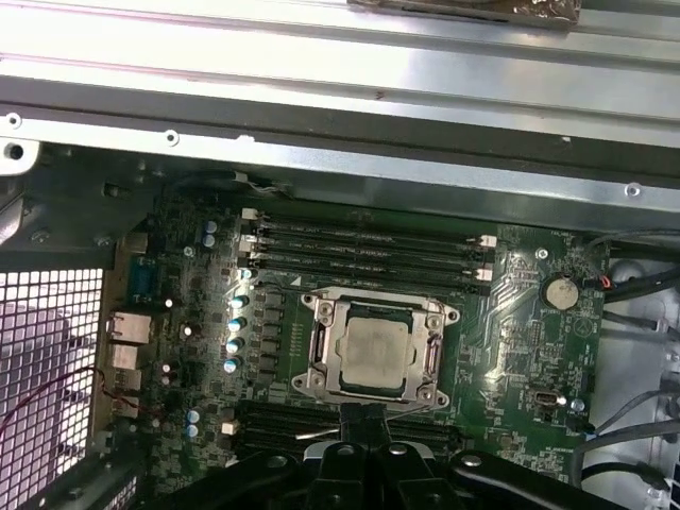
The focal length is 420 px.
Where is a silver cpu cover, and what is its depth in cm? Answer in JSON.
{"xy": [376, 340], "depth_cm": 26.6}
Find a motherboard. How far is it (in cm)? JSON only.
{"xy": [291, 308], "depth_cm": 27.6}
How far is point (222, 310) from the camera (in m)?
0.277
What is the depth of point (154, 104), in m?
0.126
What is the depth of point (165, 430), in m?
0.279
